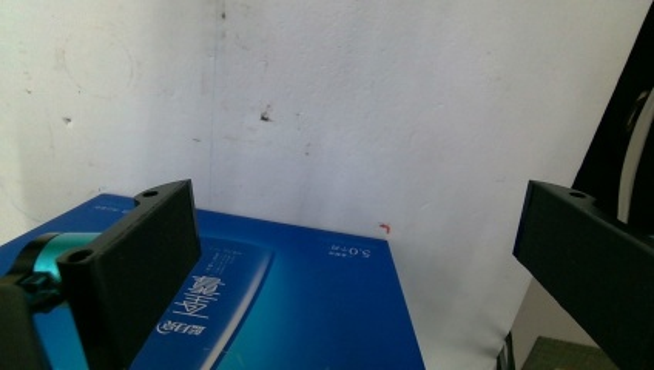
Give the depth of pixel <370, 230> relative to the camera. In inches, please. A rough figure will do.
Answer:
11 inches
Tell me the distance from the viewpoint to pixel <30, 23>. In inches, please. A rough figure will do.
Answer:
9 inches
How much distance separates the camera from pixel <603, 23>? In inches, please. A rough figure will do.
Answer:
9 inches
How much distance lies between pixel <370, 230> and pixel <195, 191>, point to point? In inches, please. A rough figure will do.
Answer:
6 inches
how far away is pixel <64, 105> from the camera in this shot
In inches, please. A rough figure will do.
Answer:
10 inches
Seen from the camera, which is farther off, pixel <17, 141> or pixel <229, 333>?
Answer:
pixel <17, 141>
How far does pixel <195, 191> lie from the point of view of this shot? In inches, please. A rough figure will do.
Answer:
11 inches
